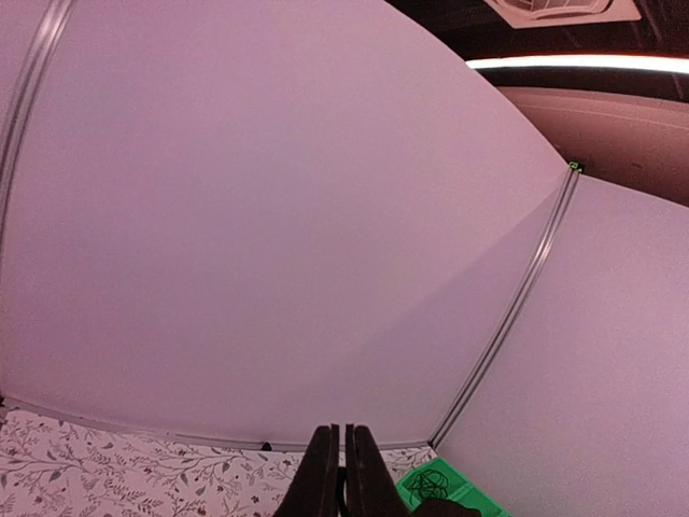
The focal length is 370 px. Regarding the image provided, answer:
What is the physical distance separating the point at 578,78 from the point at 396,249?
237.0 cm

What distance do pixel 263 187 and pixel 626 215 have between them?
87.3 cm

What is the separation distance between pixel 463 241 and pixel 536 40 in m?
2.319

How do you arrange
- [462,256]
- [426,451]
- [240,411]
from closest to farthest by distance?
[240,411], [462,256], [426,451]

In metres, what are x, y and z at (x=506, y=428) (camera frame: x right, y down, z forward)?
(0.463, 0.488, 0.877)

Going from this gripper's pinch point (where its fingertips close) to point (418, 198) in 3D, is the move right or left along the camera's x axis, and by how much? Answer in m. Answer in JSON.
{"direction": "right", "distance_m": 0.152}

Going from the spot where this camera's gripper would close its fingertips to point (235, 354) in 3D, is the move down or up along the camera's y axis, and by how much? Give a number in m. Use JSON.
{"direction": "down", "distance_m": 0.143}

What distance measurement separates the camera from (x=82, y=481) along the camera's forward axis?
0.431m

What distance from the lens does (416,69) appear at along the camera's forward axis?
1.984 feet

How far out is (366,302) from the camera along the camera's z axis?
74.9cm

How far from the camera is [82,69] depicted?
1.303ft

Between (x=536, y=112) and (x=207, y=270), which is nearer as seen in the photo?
(x=207, y=270)

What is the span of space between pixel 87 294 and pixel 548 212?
1091mm

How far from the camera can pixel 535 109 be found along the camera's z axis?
7.745ft

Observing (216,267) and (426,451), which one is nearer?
(216,267)

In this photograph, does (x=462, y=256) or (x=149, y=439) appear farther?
(x=462, y=256)

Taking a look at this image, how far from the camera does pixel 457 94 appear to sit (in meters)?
0.658

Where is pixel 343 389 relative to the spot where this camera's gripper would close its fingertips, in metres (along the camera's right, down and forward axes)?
(0.006, 0.263, 0.720)

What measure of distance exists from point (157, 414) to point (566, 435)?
953 mm

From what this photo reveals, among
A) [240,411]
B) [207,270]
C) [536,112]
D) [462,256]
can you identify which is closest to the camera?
[207,270]

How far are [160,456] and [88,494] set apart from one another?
18.0 centimetres

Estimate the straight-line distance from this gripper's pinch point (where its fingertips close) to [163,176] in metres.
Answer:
0.526

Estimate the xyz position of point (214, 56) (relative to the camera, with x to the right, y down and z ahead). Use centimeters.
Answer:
(-18.8, -29.4, 47.2)

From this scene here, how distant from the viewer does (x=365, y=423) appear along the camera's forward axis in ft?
2.936

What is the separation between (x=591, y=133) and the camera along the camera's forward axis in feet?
7.191

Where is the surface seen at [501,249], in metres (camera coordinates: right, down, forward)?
(0.405, -0.011, 0.869)

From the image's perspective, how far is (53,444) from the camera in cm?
46.0
